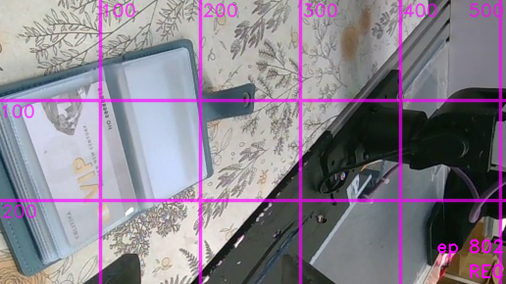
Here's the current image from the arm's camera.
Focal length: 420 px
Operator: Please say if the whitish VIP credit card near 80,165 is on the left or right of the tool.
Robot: left
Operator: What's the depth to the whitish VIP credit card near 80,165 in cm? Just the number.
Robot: 24.2
